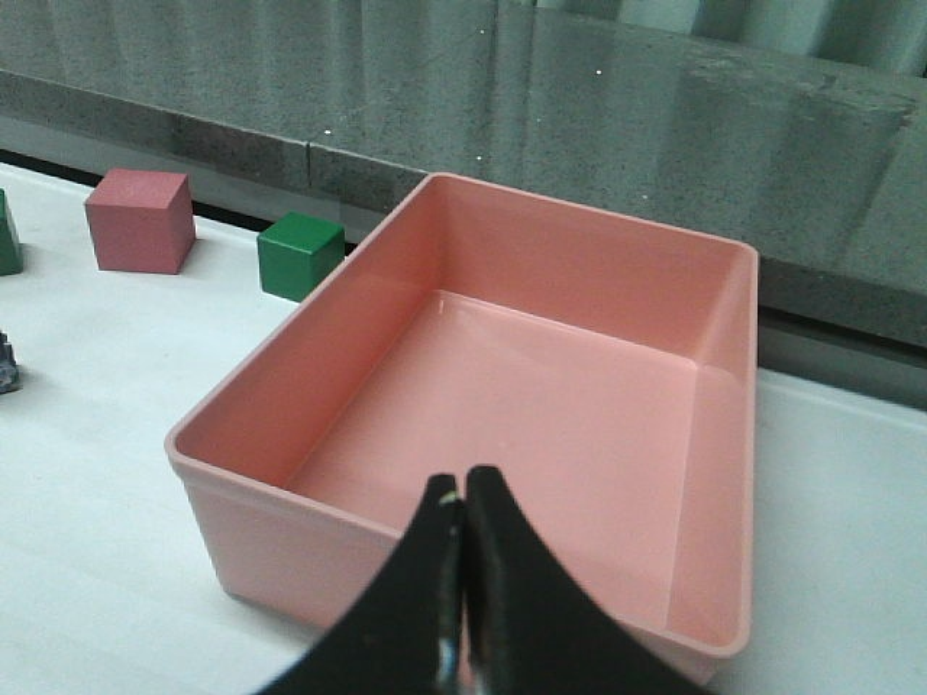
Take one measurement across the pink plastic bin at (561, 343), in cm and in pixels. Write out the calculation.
True size ≈ 24.6 cm
Opposite edges: (228, 376), (752, 454)
Size in the image = √((752 − 228)² + (454 − 376)²) = 530 px
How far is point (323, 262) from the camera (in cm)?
55.0
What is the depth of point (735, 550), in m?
0.30
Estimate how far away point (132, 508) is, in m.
0.39
